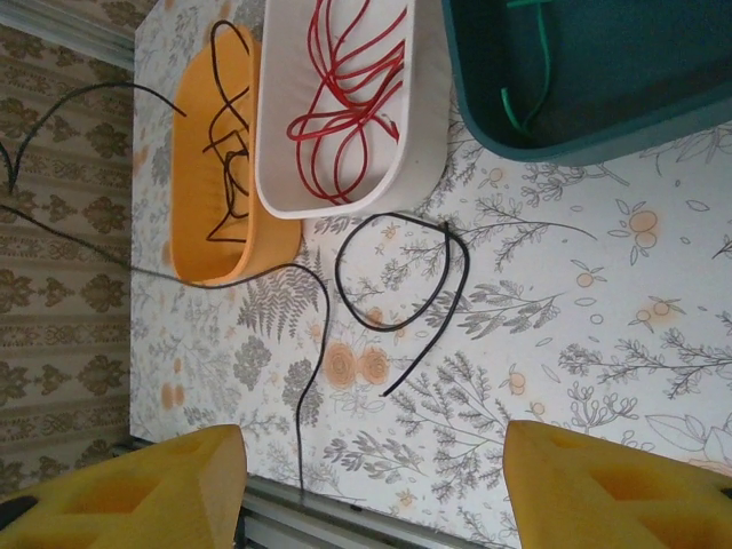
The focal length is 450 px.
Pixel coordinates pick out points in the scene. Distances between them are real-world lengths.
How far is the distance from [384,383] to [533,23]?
0.883 ft

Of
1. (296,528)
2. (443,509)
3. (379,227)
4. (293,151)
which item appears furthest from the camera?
(296,528)

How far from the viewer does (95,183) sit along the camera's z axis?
31.25 inches

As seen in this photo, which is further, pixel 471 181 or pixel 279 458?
pixel 279 458

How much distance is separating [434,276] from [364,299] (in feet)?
0.234

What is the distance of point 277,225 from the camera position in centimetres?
39.6

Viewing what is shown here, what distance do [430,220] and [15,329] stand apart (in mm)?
704

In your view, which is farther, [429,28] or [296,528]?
[296,528]

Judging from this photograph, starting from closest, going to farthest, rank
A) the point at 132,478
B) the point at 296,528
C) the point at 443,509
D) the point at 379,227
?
the point at 132,478 < the point at 443,509 < the point at 379,227 < the point at 296,528

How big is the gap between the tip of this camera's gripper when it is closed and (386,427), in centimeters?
26.8

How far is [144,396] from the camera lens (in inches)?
26.57

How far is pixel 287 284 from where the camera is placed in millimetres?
444

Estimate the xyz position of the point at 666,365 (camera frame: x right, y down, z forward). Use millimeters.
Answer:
(150, 46, 223)

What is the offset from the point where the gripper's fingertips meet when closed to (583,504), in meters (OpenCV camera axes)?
(0.029, -0.004, -0.032)

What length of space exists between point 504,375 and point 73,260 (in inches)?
29.97

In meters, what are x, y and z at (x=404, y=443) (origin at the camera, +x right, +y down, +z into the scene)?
(0.026, 0.127, 0.334)

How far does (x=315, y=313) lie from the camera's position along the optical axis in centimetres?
41.2

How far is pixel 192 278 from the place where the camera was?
0.458 meters

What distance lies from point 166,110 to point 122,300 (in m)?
0.350

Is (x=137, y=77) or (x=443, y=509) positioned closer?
(x=443, y=509)

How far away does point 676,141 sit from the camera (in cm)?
22.5

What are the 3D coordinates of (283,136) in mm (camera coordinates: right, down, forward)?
(-74, -119, 385)

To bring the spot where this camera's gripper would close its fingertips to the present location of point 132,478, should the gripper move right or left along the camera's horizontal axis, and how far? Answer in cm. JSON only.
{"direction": "left", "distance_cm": 3.9}

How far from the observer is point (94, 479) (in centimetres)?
6.9

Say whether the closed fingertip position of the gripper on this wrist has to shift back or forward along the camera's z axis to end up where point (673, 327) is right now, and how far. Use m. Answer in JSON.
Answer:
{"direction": "forward", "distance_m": 0.129}

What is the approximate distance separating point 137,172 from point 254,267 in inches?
18.98

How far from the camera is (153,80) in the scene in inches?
28.40
